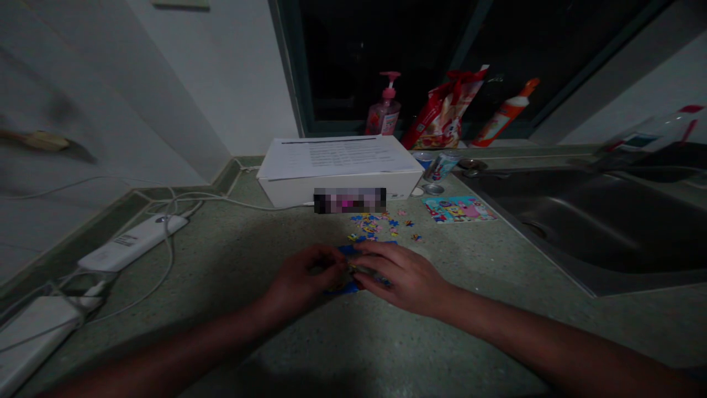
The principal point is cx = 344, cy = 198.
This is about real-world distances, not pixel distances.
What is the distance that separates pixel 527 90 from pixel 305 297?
0.822 meters

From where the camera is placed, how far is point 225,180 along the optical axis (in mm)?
464

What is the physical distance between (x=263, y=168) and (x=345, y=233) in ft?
0.814

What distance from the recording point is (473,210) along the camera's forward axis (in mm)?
426

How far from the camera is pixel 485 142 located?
2.004ft

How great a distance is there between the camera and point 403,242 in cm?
35.2

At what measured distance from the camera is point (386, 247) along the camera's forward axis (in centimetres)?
22.8

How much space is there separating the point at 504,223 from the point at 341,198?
0.387 m

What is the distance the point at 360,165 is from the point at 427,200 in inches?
9.00

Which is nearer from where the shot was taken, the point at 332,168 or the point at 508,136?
the point at 332,168

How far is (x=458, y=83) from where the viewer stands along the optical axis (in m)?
0.441

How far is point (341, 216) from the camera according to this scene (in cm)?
40.8

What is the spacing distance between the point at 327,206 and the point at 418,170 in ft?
0.734

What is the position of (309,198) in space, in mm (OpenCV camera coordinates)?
(-82, 0, 404)

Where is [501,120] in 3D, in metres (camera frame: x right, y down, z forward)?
(0.489, -0.316, 0.529)

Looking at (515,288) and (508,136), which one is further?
(508,136)

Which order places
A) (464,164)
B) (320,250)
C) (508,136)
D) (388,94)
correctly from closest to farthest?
(320,250) < (388,94) < (464,164) < (508,136)

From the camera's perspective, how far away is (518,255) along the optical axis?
0.335 m

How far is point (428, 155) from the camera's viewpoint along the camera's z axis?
1.416ft

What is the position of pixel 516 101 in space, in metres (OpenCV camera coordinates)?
(0.494, -0.365, 0.488)

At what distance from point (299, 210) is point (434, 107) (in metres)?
0.532

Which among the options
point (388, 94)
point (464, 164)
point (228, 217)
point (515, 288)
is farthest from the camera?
point (464, 164)
